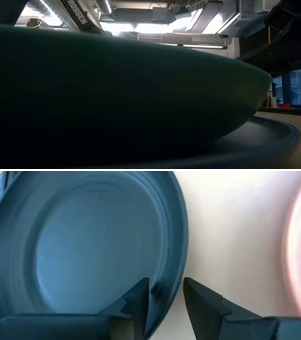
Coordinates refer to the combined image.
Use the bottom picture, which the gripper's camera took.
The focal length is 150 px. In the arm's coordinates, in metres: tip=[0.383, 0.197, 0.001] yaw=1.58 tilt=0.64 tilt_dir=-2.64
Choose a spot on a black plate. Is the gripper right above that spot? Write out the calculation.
Black plate: pixel (94, 251)
Where the gripper would land: (168, 283)
Offset right in the picture ≈ -0.071 m
Offset up in the picture ≈ 0.031 m
Picture right, in the arm's axes = (cos(yaw), sin(yaw)) = (cos(1.58), sin(1.58)) = (-0.009, 1.000)
Picture up, in the arm's axes = (-sin(yaw), cos(yaw)) = (-1.000, -0.009)
Move = offset right · picture right + offset up · picture up = -0.071 · (-0.009, 1.000) + 0.031 · (-1.000, -0.009) = (-0.030, -0.071) m
New position = tip + move = (0.383, 0.197) + (-0.030, -0.071) = (0.353, 0.126) m
Length of the move = √((-0.030)² + (-0.071)²) = 0.077 m
Lined up (within 0.02 m)? 0.077 ≥ 0.02, so no
